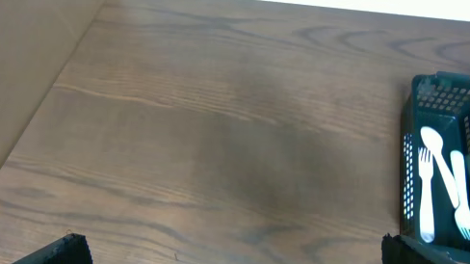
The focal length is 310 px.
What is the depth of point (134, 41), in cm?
73.4
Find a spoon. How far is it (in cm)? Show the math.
Position in the image: (432, 139)
Edge pixels: (426, 126), (458, 194)
Size in pixels = √((458 − 426)² + (194 − 126)²) = 75 px
Real size ≈ 12.6 cm
Depth = focal length × real size / size in pixels = 310 × 12.6 / 75 = 52.1 cm
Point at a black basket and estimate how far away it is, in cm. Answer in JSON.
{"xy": [452, 105], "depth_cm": 55.4}
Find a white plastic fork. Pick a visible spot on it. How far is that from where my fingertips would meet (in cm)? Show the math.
Where the fingertips would meet: pixel (228, 251), depth ≈ 9.5 cm
White plastic fork: pixel (462, 212), depth ≈ 48.6 cm
Ahead = object depth − fingertip depth = 48.6 − 9.5 = 39.1 cm
Right of the fingertips ≈ 36.3 cm
Down from the fingertips ≈ 7.9 cm
Straight-line distance = √(ahead² + right² + down²) = √(39.1² + 36.3² + 7.9²) = 53.9 cm
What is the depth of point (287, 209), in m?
0.521
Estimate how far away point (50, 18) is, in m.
0.652
